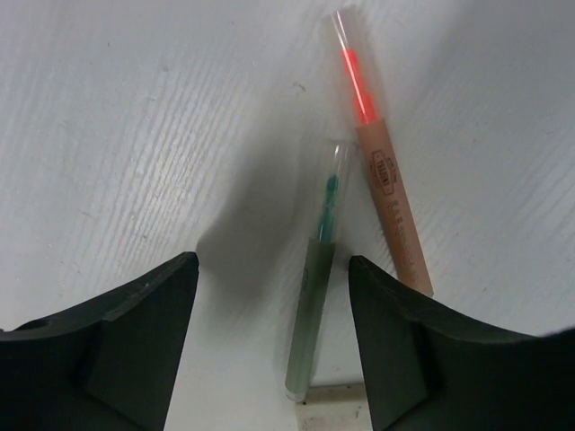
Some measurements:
### Please work out how wide the green pen at pixel 332,170 is. In inches, please. Digits only.
0.4

### Compute the depth of the orange pen at pixel 388,190 in camera coordinates. In inches, please. Digits only.
5.3

